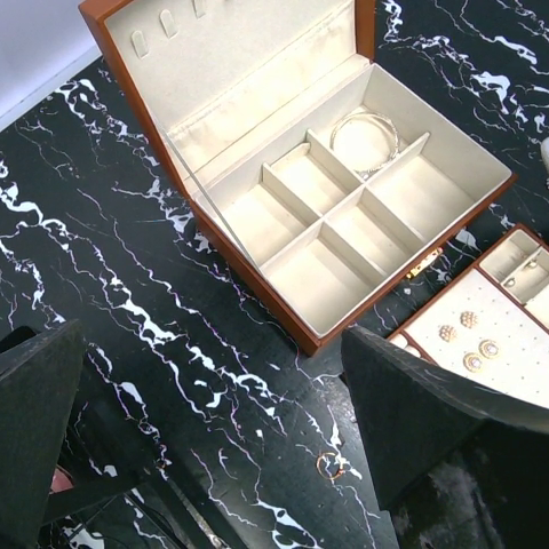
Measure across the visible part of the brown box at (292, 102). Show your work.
Physical size ≈ 23.4 cm
Opposite edges: (181, 192), (373, 38)
Apparent size = sqrt((373 - 181)^2 + (192 - 38)^2) = 246 px
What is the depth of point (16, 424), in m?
0.101
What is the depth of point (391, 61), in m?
0.498
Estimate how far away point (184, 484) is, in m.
0.383
